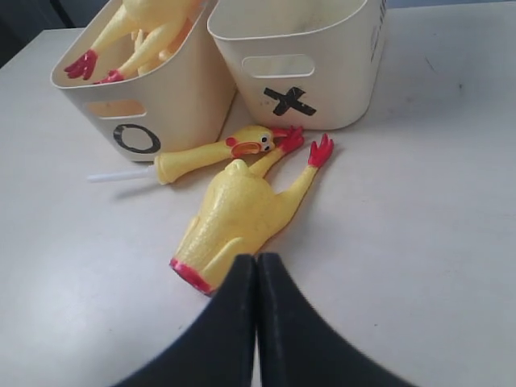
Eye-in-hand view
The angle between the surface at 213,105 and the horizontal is 85 deg.
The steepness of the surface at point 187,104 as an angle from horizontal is 85 deg.
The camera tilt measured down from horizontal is 49 deg.
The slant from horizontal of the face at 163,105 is 83 deg.
